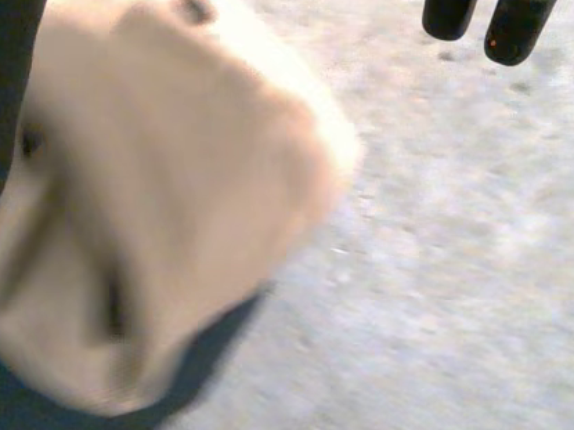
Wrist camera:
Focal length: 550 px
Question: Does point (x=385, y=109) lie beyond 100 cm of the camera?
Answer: no

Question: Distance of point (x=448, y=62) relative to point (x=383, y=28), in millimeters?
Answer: 67 mm

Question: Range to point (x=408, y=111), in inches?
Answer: Close to 19.9 in.

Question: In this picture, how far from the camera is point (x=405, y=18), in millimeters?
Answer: Around 483 mm.

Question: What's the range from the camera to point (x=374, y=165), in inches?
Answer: The depth is 20.6 in.

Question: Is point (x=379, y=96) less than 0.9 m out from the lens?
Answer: yes

